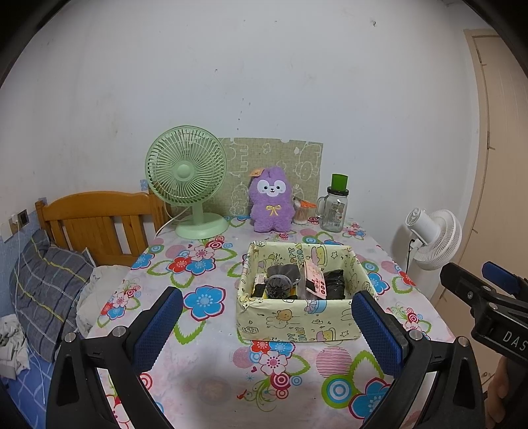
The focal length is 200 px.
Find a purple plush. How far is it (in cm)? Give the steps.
Pixel: (270, 201)
Edge pixels: (251, 201), (292, 198)
Apparent size = √((292 - 251)² + (201 - 198)²) = 41 px
Physical size ≈ 13.4 cm
Depth = focal length × physical size / apparent size = 200 × 13.4 / 41 = 65.4 cm
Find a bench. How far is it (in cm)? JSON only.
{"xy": [204, 363], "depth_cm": 24.6}
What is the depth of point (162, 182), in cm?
46.9
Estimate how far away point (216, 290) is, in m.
0.40
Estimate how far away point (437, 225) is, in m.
0.65
